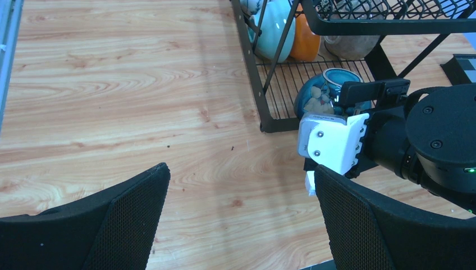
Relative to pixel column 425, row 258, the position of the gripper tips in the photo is higher.
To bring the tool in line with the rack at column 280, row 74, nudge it right.
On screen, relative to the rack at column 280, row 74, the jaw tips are lower.
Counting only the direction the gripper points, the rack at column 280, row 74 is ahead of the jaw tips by 356 millimeters.
